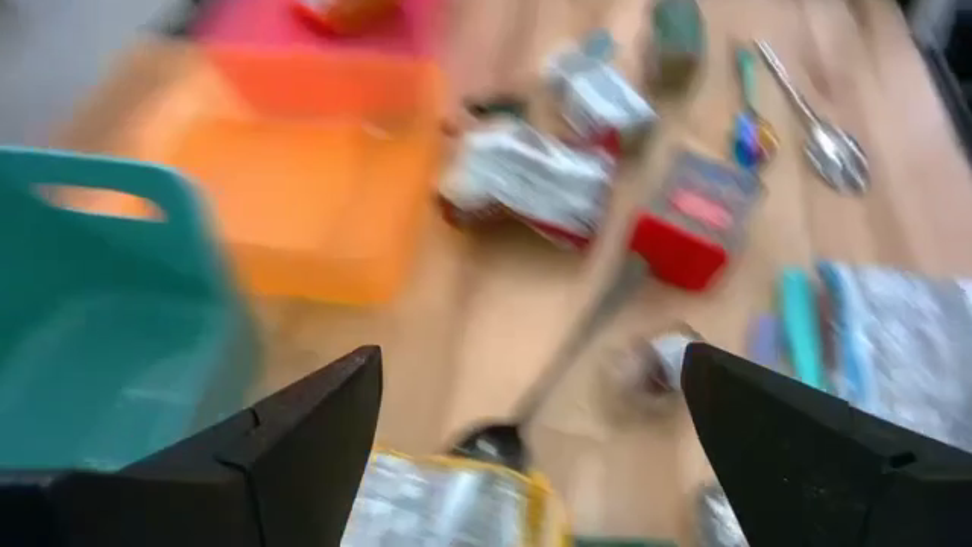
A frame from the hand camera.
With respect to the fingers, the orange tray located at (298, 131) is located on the left.
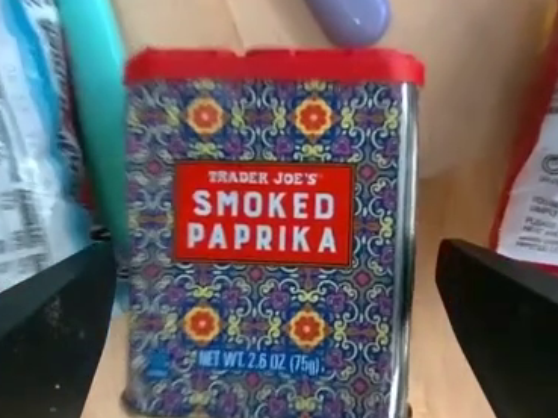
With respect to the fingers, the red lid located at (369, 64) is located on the right.
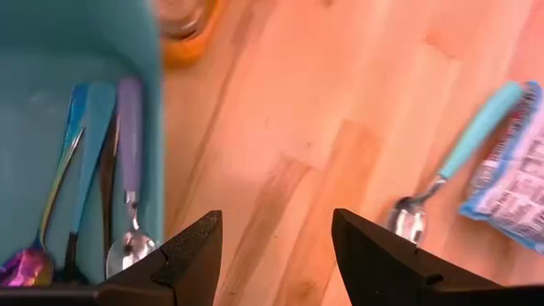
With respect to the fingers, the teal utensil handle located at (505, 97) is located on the right.
